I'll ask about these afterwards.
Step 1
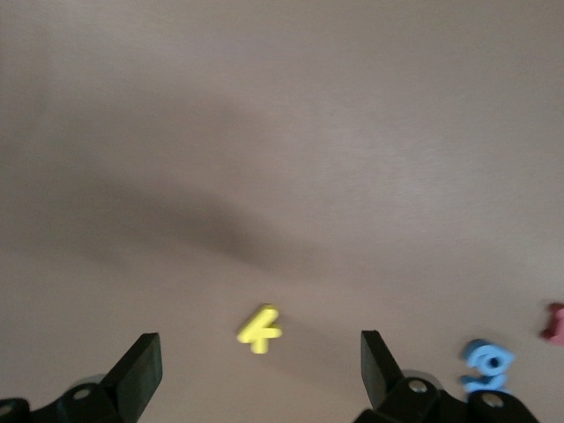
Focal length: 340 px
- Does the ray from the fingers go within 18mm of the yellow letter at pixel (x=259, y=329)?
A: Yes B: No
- B
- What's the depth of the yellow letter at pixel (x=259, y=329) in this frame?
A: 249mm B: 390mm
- A
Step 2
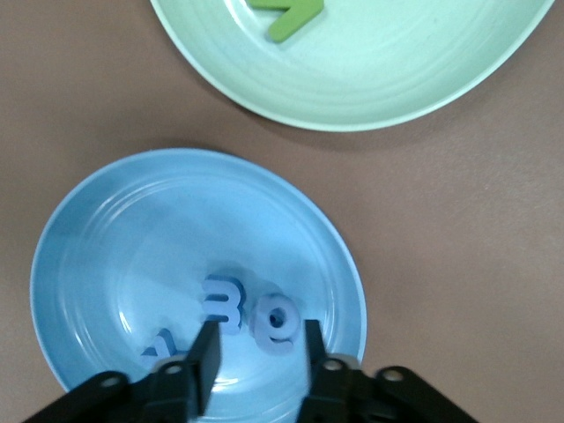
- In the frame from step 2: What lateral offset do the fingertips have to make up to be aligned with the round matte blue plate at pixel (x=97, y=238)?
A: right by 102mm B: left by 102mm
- B
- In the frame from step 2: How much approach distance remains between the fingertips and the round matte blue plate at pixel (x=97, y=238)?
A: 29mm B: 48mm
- B
